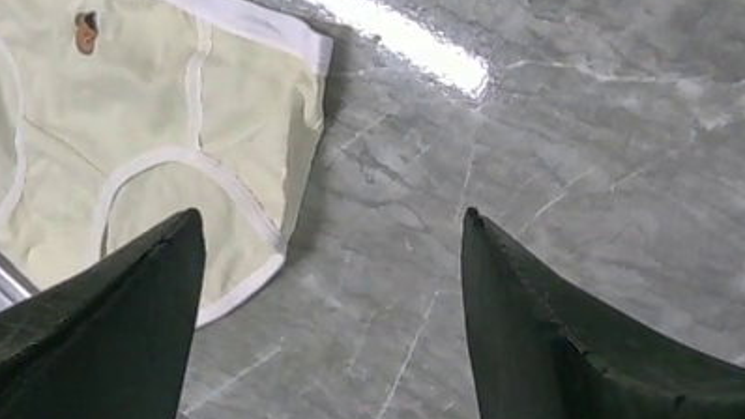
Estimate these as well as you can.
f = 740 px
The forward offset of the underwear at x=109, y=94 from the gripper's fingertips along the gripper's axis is 17.3 centimetres.
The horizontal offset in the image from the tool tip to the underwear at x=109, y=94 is 12.0 centimetres to the left.
